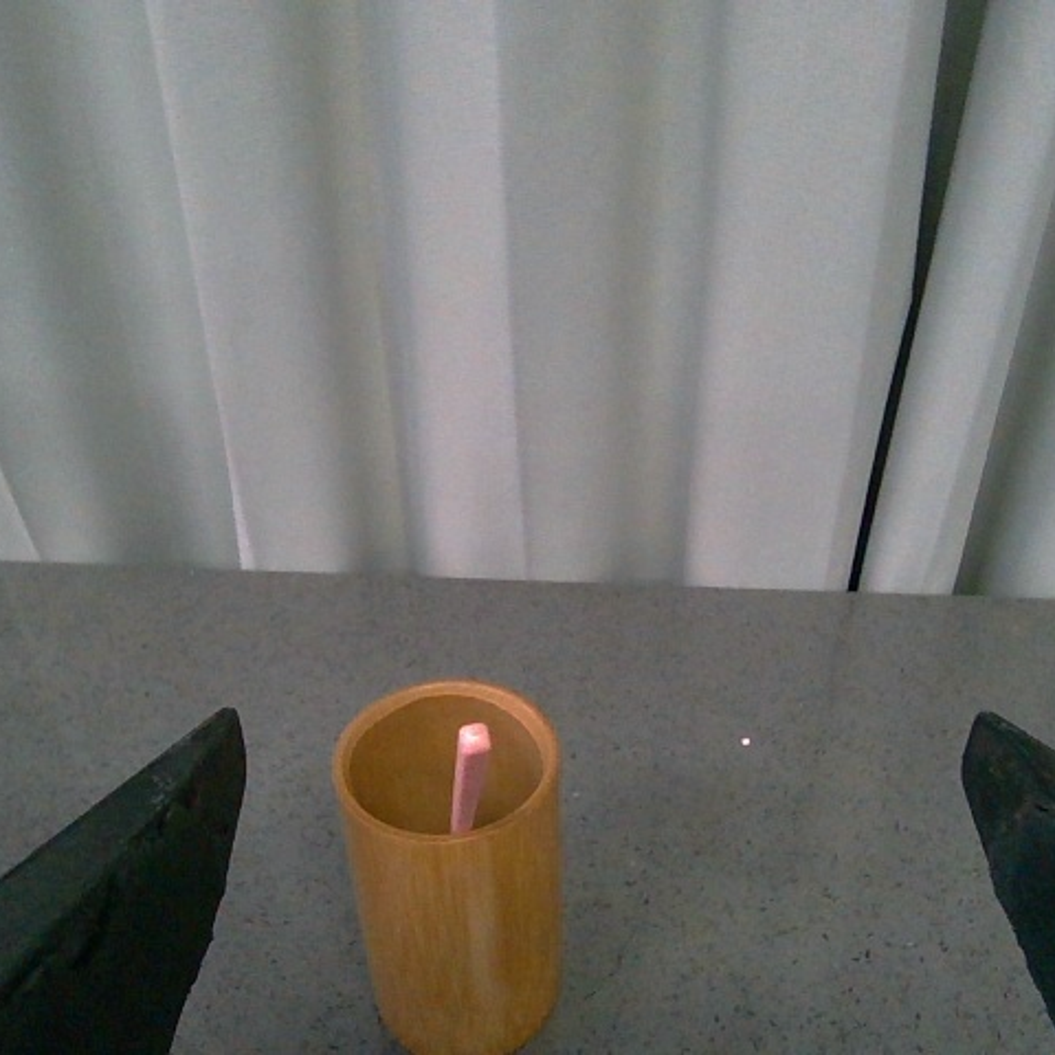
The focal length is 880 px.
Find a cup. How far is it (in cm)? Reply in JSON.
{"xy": [458, 911], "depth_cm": 29.4}
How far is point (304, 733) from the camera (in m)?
0.510
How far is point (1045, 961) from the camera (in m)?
0.086
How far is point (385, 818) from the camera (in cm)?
34.4
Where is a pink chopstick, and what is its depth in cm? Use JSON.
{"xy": [473, 741], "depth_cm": 21.1}
